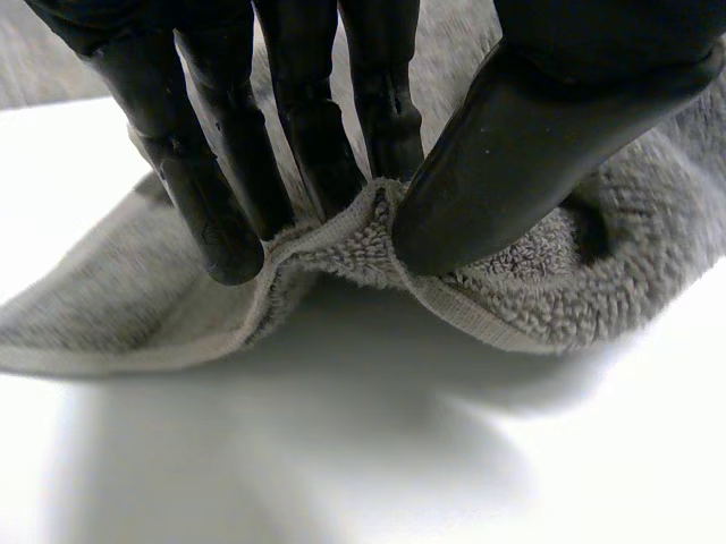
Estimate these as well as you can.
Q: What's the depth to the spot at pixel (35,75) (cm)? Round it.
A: 57 centimetres
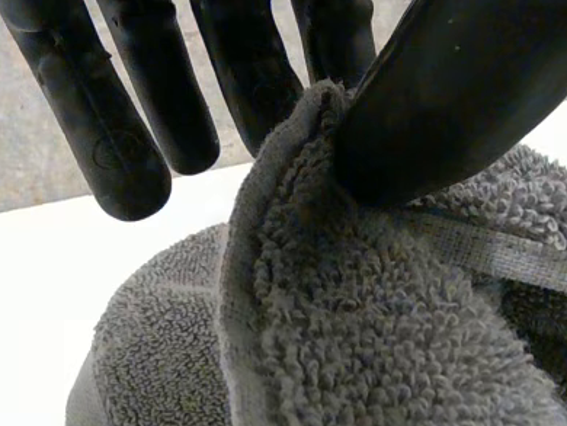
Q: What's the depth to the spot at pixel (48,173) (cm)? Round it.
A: 58 centimetres
